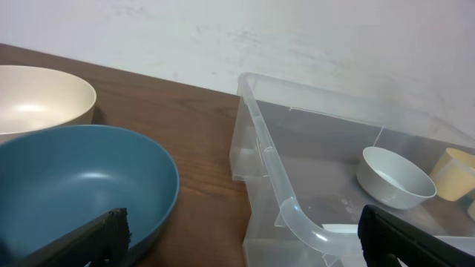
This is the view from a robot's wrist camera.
How far forward, along the gripper's axis, is the blue bowl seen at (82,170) from the tips of the jaws, in cm? No need to be exact. Reply in plain English. The blue bowl is 16 cm ahead.
how far left or right do the fingers have to go to be in line with the blue bowl
Measure in cm. No need to be exact. Reply in plain English. 18 cm to the left, roughly.
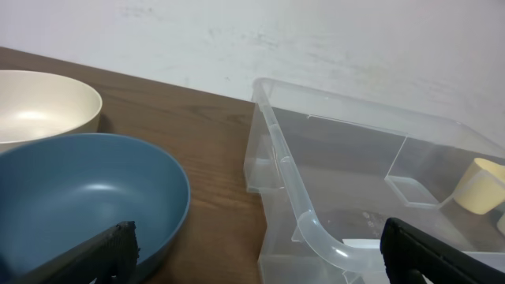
How far forward, along the gripper's axis, is the blue bowl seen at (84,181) from the tips of the jaws, in cm? No need to be exact. Reply in plain English. The blue bowl is 16 cm ahead.
how far left or right do the fingers have to go to be in line with the blue bowl
Measure in cm. No need to be exact. Reply in plain English. 18 cm to the left, roughly.
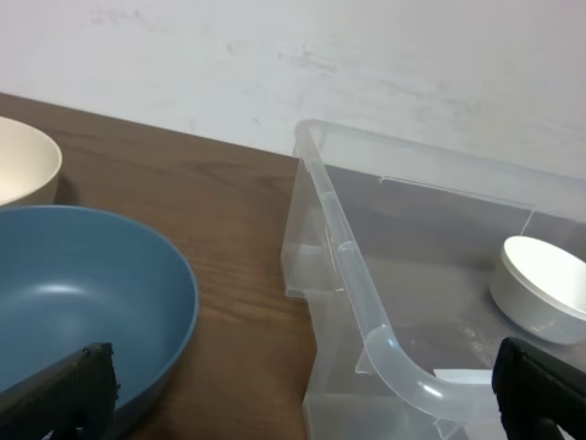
How far forward, along the gripper's axis, is the blue bowl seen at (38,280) from the tips of the jaws, in cm? No need to be exact. Reply in plain English. The blue bowl is 16 cm ahead.
how far left or right do the fingers have to go to be in line with the blue bowl
Measure in cm. No need to be exact. Reply in plain English. 18 cm to the left, roughly.
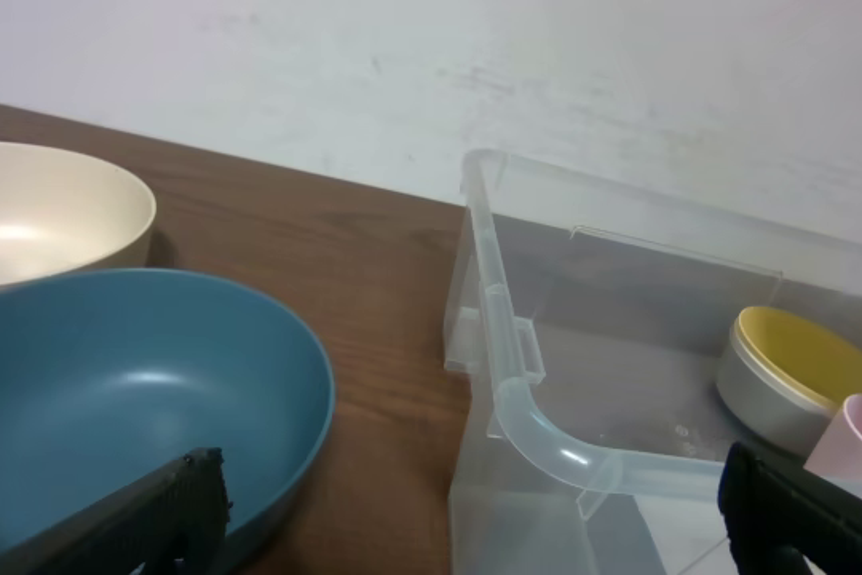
How far forward, along the gripper's axis, is the blue bowl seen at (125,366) from the tips of the jaws, in cm? No need to be exact. Reply in plain English. The blue bowl is 16 cm ahead.
how far left or right do the fingers have to go to be in line with the blue bowl
Measure in cm. No need to be exact. Reply in plain English. 18 cm to the left, roughly.
